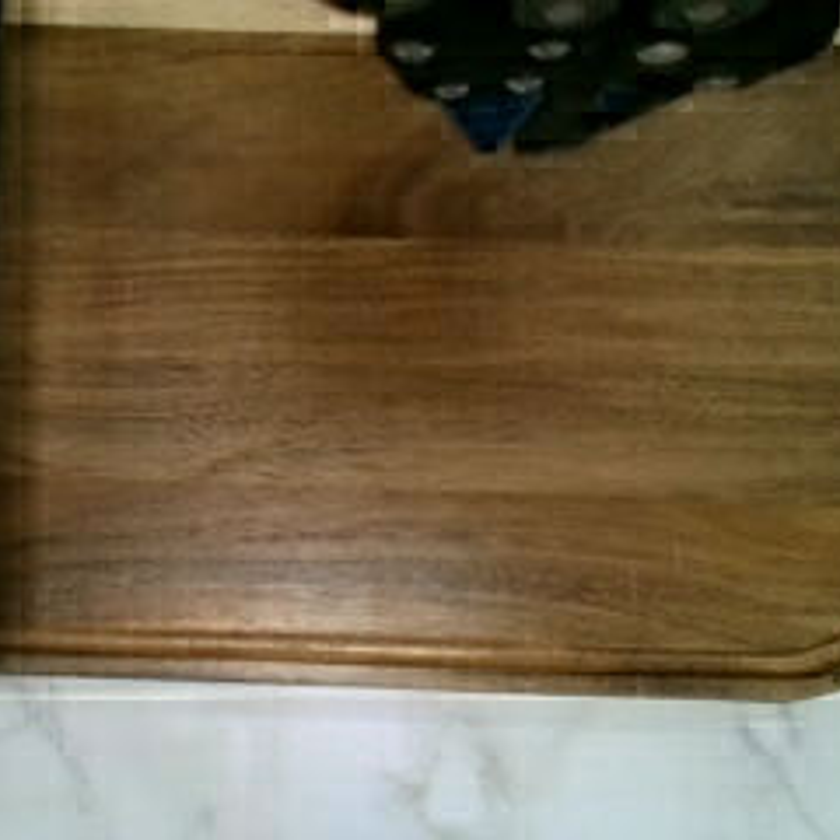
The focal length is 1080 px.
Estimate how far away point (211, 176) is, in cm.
37.5
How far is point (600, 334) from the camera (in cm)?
36.5
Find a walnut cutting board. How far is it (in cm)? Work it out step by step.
Location: (463, 421)
Edge pixels: (457, 689), (473, 160)
Apparent size = sqrt((473 - 457)^2 + (689 - 160)^2) = 529 px
Physical size: about 17.9 cm
Depth = focal length * physical size / apparent size = 1080 * 17.9 / 529 = 36.5 cm
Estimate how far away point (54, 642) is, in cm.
35.6
